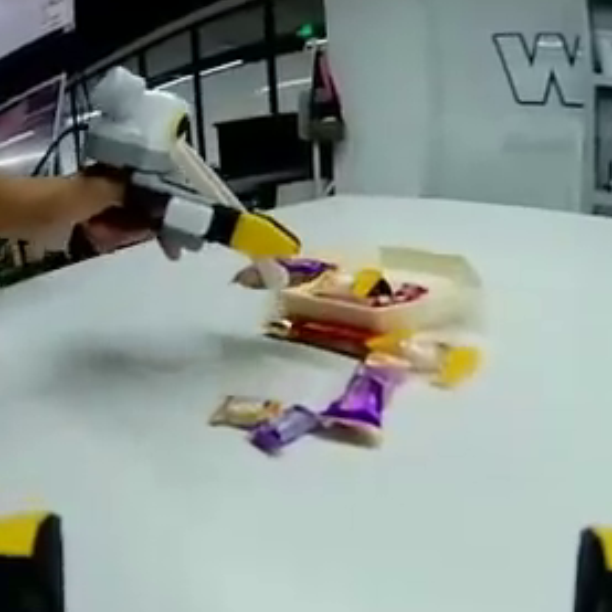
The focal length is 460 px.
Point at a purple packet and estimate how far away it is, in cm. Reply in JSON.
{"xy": [299, 420], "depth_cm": 26.5}
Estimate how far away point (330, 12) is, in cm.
244.1
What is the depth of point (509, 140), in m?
2.348
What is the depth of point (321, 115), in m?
2.534
